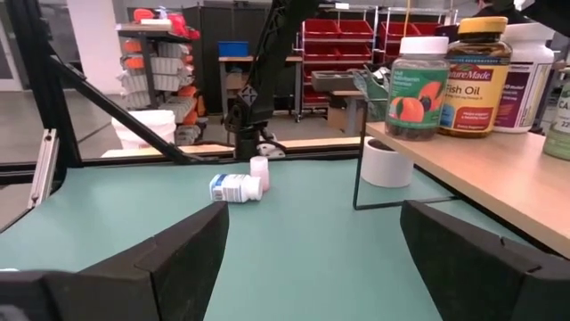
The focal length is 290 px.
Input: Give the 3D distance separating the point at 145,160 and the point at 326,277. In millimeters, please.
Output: The actual distance between the point at 145,160 and the point at 326,277 is close to 474 mm.
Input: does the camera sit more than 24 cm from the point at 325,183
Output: yes
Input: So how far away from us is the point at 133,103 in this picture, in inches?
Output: The distance between the lens and the point at 133,103 is 95.7 in.
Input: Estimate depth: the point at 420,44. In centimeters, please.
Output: Relative to the camera, the point at 420,44 sits at a depth of 30.8 cm.
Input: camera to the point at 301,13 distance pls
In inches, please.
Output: In camera coordinates, the point at 301,13 has a depth of 18.1 in.
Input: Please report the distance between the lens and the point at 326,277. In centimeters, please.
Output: From the lens, the point at 326,277 is about 33.7 cm away.
